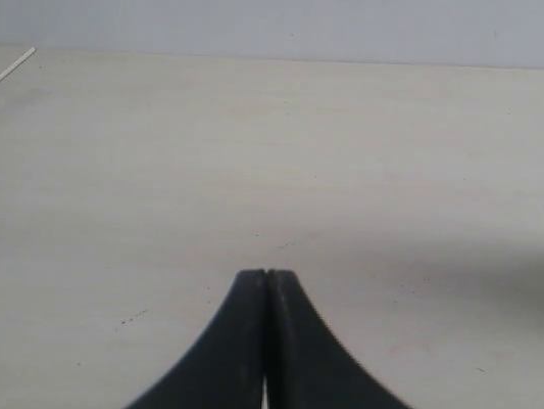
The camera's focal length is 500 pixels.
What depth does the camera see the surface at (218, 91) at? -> The surface at (218, 91) has a depth from the camera of 0.565 meters.
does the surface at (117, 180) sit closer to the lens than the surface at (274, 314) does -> No.
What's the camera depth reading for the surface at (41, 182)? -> The distance from the camera to the surface at (41, 182) comes out to 0.427 meters.
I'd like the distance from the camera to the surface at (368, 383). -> The surface at (368, 383) lies at roughly 0.075 meters from the camera.
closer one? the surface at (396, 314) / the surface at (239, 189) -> Of the surface at (396, 314) and the surface at (239, 189), the camera is closer to the surface at (396, 314).
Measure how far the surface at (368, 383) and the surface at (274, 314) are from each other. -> Going straight from the surface at (368, 383) to the surface at (274, 314) covers 0.026 meters.
